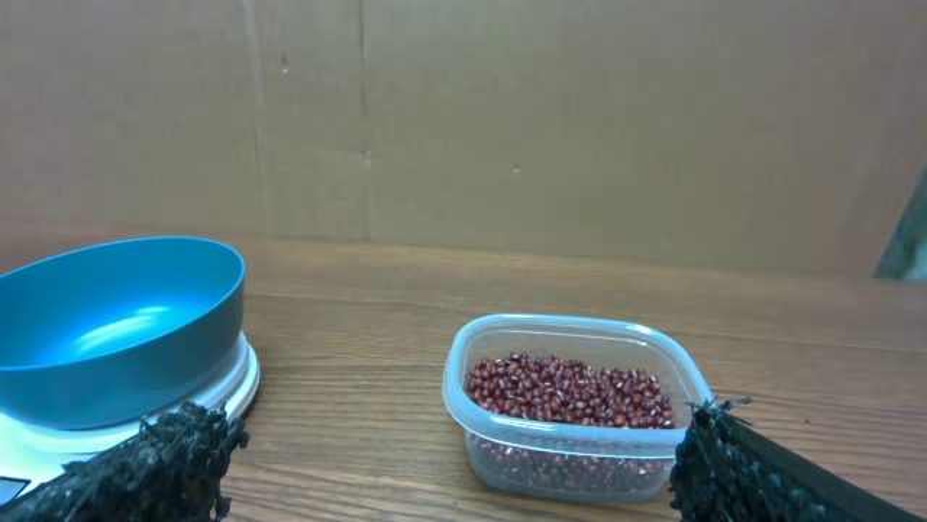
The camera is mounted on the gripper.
the bowl at (x=120, y=311) lateral displacement relative to the gripper: left: 0.274 meters
fingertips to the scale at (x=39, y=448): 0.318 meters
the bowl at (x=120, y=311) forward separation from the gripper tips along the tool axis: 0.249 meters
